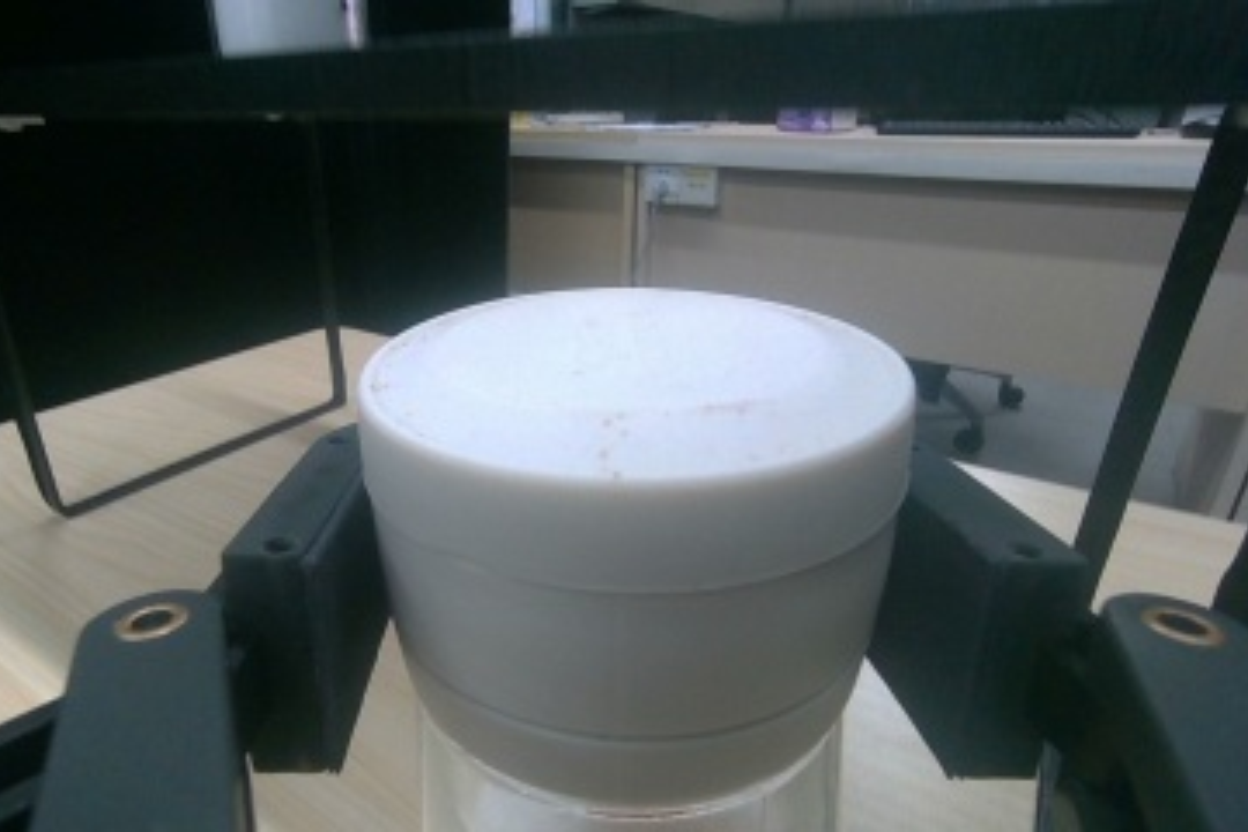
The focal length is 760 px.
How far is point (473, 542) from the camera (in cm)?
6.4
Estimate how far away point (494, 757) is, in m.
0.073
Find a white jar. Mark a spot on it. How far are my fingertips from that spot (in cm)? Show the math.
Where the fingertips would meet: pixel (601, 461), depth ≈ 11.2 cm
White jar: pixel (639, 442), depth ≈ 6.2 cm
Forward = object depth - fingertip depth = 6.2 - 11.2 = -5.0 cm
Right of the fingertips ≈ -0.1 cm
Down from the fingertips ≈ -0.5 cm
Straight-line distance = √(forward² + right² + down²) = √((-5.0)² + (-0.1)² + (-0.5)²) = 5.0 cm
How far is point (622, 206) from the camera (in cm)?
174.3
